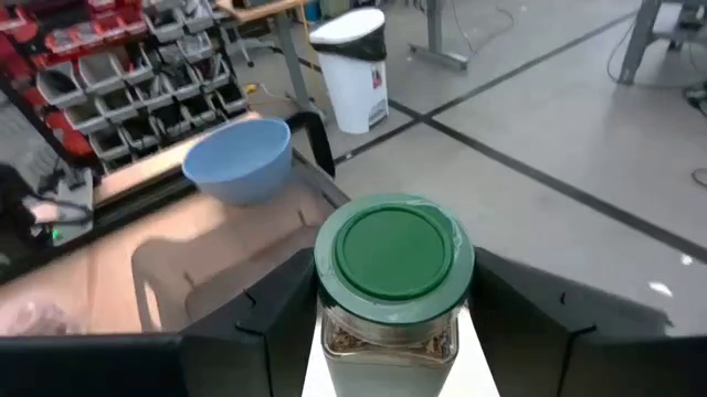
breadth of the blue bowl at column 238, row 160:
0.144m.
Distance (the green lid at column 394, row 248, the blue bowl at column 238, row 160):
0.475m.
less depth (the blue bowl at column 238, row 160 vs the green lid at column 394, row 248):
The green lid.
